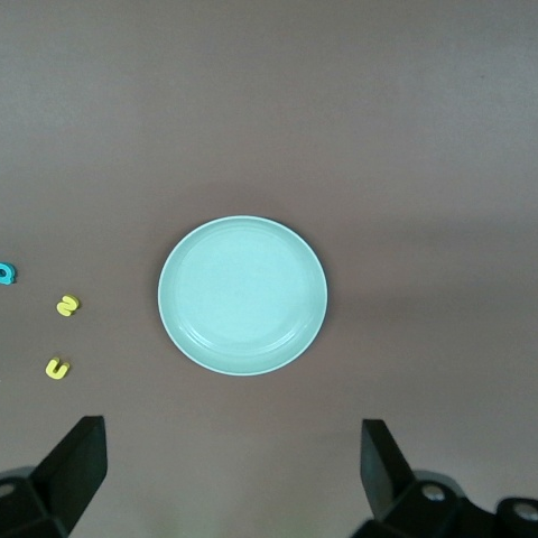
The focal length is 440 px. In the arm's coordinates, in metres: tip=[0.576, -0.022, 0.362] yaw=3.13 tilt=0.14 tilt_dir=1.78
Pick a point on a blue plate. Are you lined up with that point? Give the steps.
Blue plate: pixel (242, 283)
Spot straight below the gripper: (244, 246)
Error right in the image ≈ -0.003 m
Error up in the image ≈ -0.046 m
Image right, in the arm's axes = (cos(yaw), sin(yaw)) = (cos(3.13), sin(3.13)) = (-1.000, 0.012)
Image up, in the arm's axes = (-sin(yaw), cos(yaw)) = (-0.012, -1.000)
Move = error right × image right + error up × image up = -0.003 × (-1.000, 0.012) + (-0.046) × (-0.012, -1.000) = (0.004, 0.046) m
Target = tip + move = (0.576, -0.022) + (0.004, 0.046) = (0.580, 0.024) m
Length of the move = √(0.004² + 0.046²) = 0.046 m
Lined up (within 0.02 m)? 0.046 ≥ 0.02, so no
